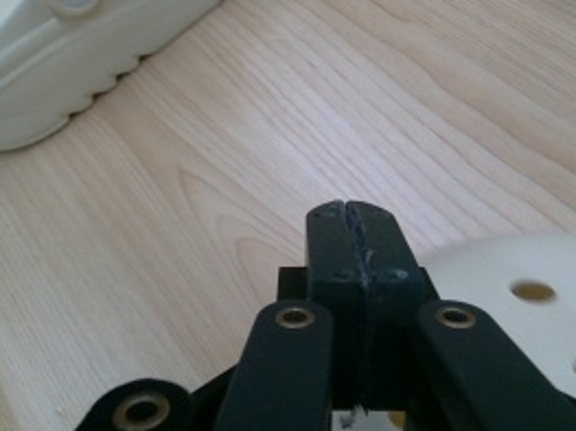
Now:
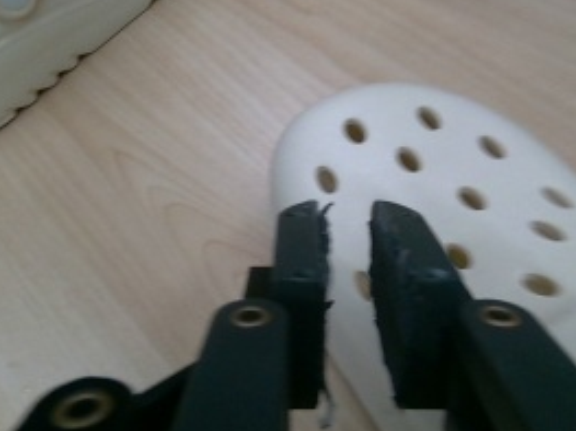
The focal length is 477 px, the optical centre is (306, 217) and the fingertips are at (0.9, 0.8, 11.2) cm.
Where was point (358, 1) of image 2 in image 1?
[464, 10]
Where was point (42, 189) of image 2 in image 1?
[97, 208]
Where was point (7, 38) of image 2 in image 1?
[67, 36]
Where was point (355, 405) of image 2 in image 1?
out of view
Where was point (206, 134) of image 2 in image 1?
[286, 158]
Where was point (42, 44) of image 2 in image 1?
[103, 44]
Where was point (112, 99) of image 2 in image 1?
[177, 109]
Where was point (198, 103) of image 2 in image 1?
[275, 121]
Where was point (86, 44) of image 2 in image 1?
[149, 45]
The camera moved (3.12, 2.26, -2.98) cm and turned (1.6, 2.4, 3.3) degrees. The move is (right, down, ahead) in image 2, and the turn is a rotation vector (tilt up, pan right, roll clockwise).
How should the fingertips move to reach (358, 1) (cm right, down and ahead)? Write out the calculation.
Match in image 1: (464, 10)
Lens distortion: small
With the camera's turn undone = (464, 10) rotated by (-1.6, -2.4, -3.3) degrees = (429, 20)
Parallax in x = 429 − 358 = 71 px
Pixels from centre = 429 − 306 = 123 px
Depth = (focal length × move right − pixels from centre × move ahead) / parallax = (477 × 3.12 − 123 × (-2.98)) / 71 = (1488.24 − (-366.54)) / 71 = 1854.78 / 71 = 26.1 cm
Right of the camera = (x − centre x) × depth / focal length = (358 − 306) × 26.1 / 477 = 2.8 cm
Down from the camera = (y − centre y) × depth / focal length = (1 − 217) × 26.1 / 477 = -11.8 cm
From the fingertips = (right, down, depth) − fingertips = (2.8, -11.8, 26.1) − (0.9, 0.8, 11.2) = (1.9, -12.6, 14.9) cm
Between the fingers? no
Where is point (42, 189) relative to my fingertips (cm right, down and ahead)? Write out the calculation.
Match in image 1: (97, 208)
Lens distortion: small
With the camera's turn undone = (97, 208) rotated by (-1.6, -2.4, -3.3) degrees = (73, 234)
Parallax in y = 234 − 189 = 45 px
Pixels from centre = 234 − 217 = 17 px
Depth = (focal length × move down − pixels from centre × move ahead) / parallax = (477 × 2.26 − 17 × (-2.98)) / 45 = (1078.02 − (-50.66)) / 45 = 1128.68 / 45 = 25.1 cm
Right of the camera = (x − centre x) × depth / focal length = (42 − 306) × 25.1 / 477 = -13.9 cm
Down from the camera = (y − centre y) × depth / focal length = (189 − 217) × 25.1 / 477 = -1.5 cm
From the fingertips = (right, down, depth) − fingertips = (-13.9, -1.5, 25.1) − (0.9, 0.8, 11.2) = (-14.8, -2.3, 13.9) cm
Between the fingers? no
